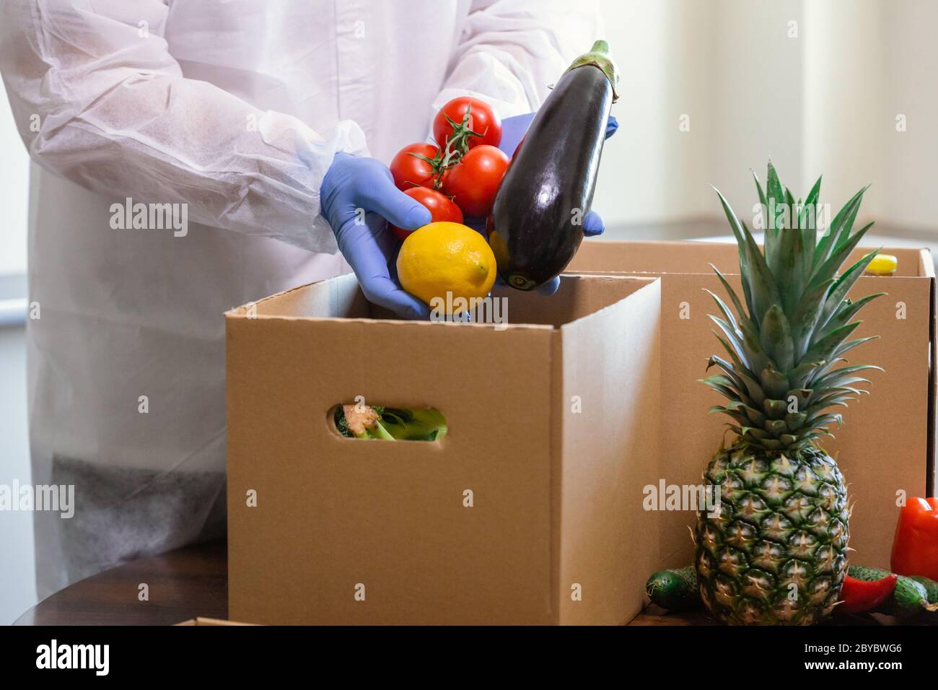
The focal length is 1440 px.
> Now find how far the point at x=139, y=533 is from the cardboard box @ x=413, y=494. Report lengths in cm.
54 cm
> Range to the pineapple @ x=781, y=418? Report lengths in cm.
109 cm
> Which is nearer in depth, the yellow lemon @ x=446, y=265 or the point at x=115, y=22?
the yellow lemon @ x=446, y=265
> is the point at x=139, y=533 more distant from the lens than the dark purple eggplant @ x=554, y=175
Yes or no?
yes
